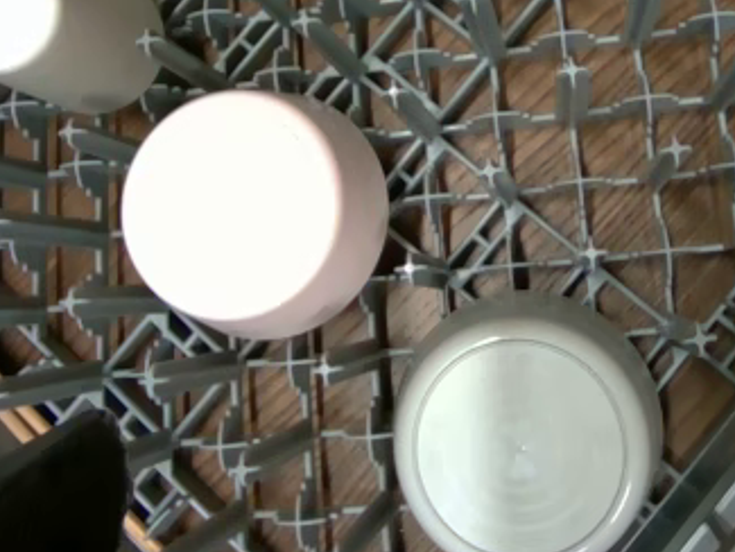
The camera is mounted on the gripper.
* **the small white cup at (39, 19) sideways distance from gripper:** Left 182 mm.
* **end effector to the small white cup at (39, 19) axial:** 231 mm.
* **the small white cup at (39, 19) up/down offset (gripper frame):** Up 8 mm.
